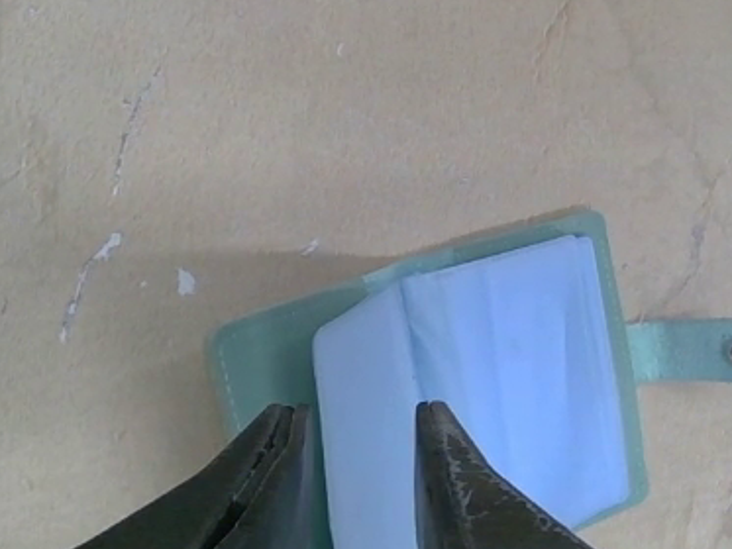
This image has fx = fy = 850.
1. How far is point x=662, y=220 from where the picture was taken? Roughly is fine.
about 30 cm
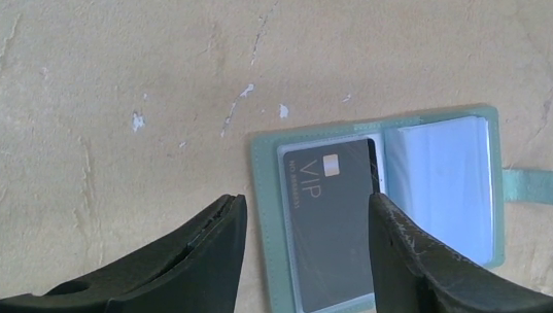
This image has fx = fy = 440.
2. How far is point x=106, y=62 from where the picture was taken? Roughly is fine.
about 21 cm
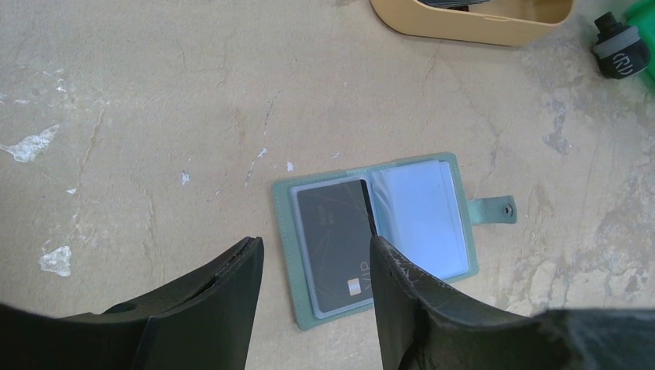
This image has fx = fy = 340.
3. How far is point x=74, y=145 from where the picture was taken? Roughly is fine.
about 21 cm
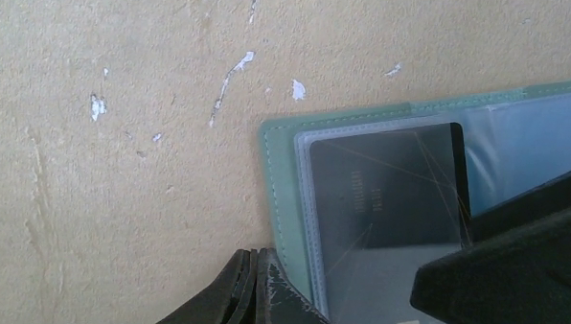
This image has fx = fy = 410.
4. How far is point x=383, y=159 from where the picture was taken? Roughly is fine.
about 15 cm
